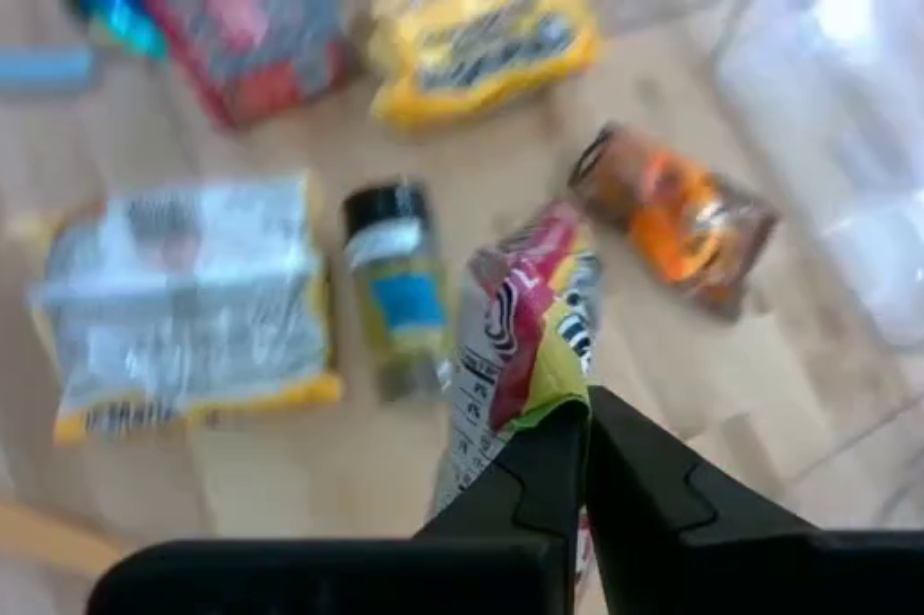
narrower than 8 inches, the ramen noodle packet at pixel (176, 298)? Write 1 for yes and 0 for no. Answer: 1
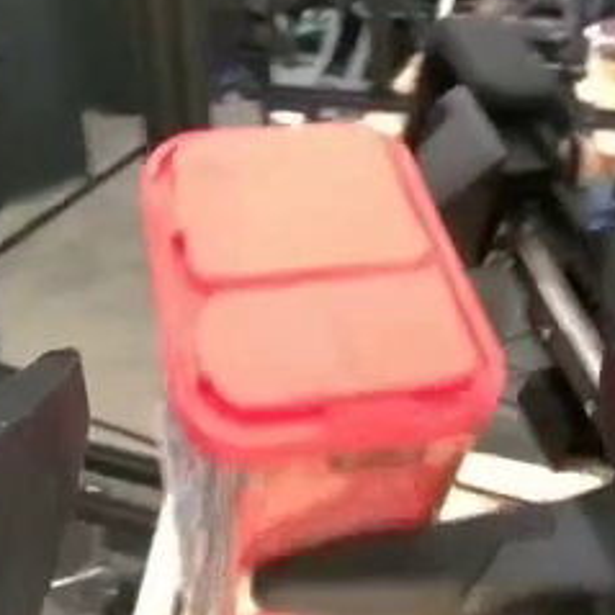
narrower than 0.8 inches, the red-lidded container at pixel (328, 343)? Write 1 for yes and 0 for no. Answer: 0
